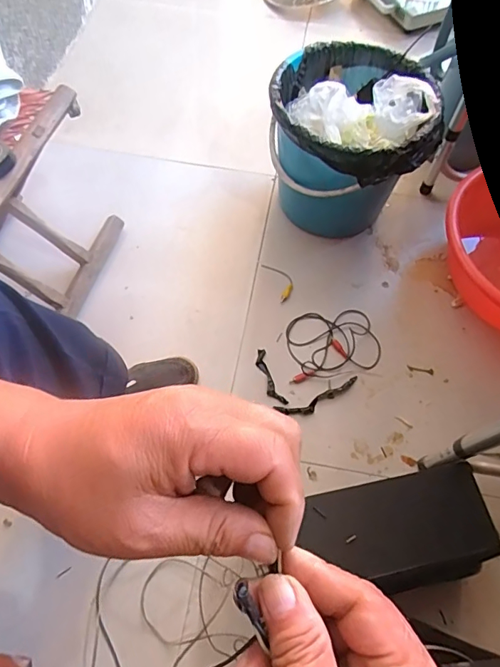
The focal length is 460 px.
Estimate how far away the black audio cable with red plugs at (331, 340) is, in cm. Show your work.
Endpoints: (288, 351), (375, 334)
Physical span ≈ 15.6 cm
Span in the image = √((375 - 288)² + (351 - 334)²) = 89 px
Distance from the camera = focal length · physical span / span in the image = 460 · 15.6 / 89 = 80.6 cm
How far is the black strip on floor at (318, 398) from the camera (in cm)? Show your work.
Endpoints: (256, 356), (354, 384)
Physical span ≈ 17.2 cm
Span in the image = √((354 - 256)² + (384 - 356)²) = 102 px
Distance from the camera = focal length · physical span / span in the image = 460 · 17.2 / 102 = 77.6 cm
